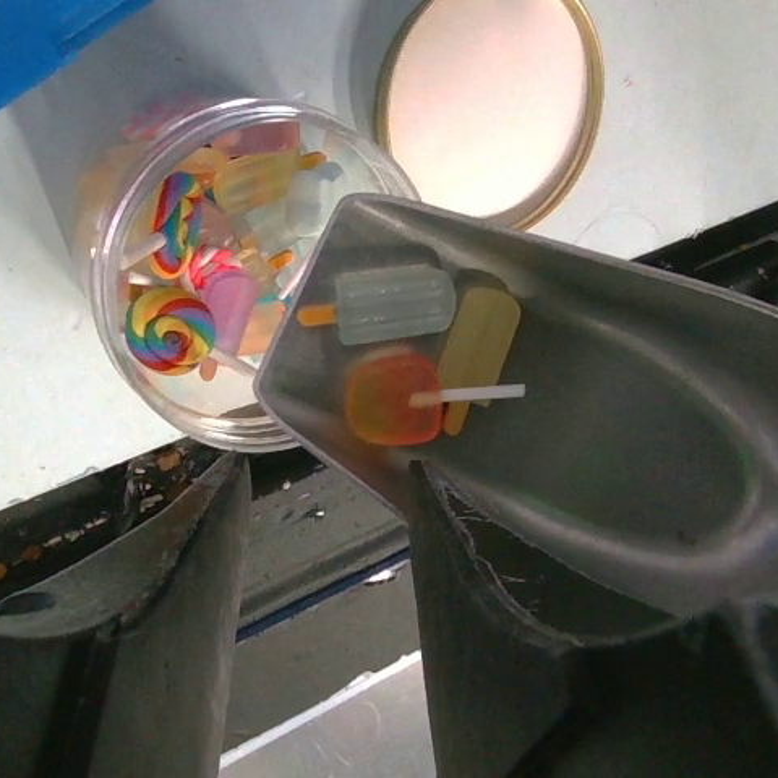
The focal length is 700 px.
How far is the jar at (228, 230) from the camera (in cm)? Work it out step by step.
Physical span ~ 7.7 cm
Edges: (146, 400), (291, 102)
Span in pixels = sqrt((291 - 146)**2 + (400 - 102)**2) = 331 px
Depth = focal length * physical span / span in pixels = 700 * 7.7 / 331 = 16.3 cm
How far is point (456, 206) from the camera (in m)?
0.242
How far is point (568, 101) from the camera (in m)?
0.243
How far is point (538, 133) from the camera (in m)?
0.243
